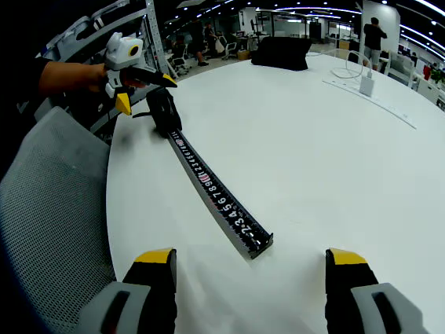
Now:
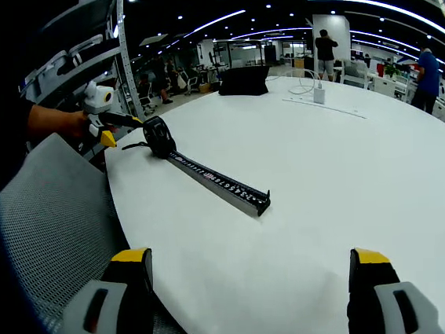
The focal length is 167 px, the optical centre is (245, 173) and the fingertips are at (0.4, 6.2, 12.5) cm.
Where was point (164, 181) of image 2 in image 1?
[158, 169]
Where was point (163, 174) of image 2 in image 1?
[161, 158]
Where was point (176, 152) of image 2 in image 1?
[180, 132]
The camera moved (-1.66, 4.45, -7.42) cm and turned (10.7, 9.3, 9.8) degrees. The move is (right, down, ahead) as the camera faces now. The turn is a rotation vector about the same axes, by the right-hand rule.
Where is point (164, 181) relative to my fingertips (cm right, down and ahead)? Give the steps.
Match in image 1: (158, 169)
Lens distortion: small
With the camera's turn undone = (158, 169) rotated by (-10.7, -9.3, -9.8) degrees = (121, 221)
Disparity in x = 121 - 164 = -43 px
Pixels from centre = 121 - 245 = -124 px
Depth = (focal length * move right - pixels from centre * move ahead) / disparity = (167 * (-1.66) - (-124) * (-7.42)) / (-43) = (-277.22 - 920.08) / (-43) = -1197.3 / (-43) = 27.8 cm
Right of the camera ≈ -14.8 cm
Down from the camera ≈ 1.4 cm
Offset = (right, down, depth) - fingertips = (-14.8, 1.4, 27.8) - (0.4, 6.2, 12.5) = (-15.2, -4.8, 15.3) cm
If I closed now, would that point be between the fingertips? no
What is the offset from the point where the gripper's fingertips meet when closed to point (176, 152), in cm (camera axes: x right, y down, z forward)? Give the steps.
Match in image 1: (180, 132)
Lens distortion: small
With the camera's turn undone = (180, 132) rotated by (-10.7, -9.3, -9.8) degrees = (144, 176)
Disparity in x = 144 - 176 = -32 px
Pixels from centre = 144 - 245 = -101 px
Depth = (focal length * move right - pixels from centre * move ahead) / disparity = (167 * (-1.66) - (-101) * (-7.42)) / (-32) = (-277.22 - 749.42) / (-32) = -1026.64 / (-32) = 32.1 cm
Right of the camera ≈ -14.2 cm
Down from the camera ≈ -4.3 cm
Offset = (right, down, depth) - fingertips = (-14.2, -4.3, 32.1) - (0.4, 6.2, 12.5) = (-14.6, -10.5, 19.6) cm
If I closed now, would that point be between the fingertips? no
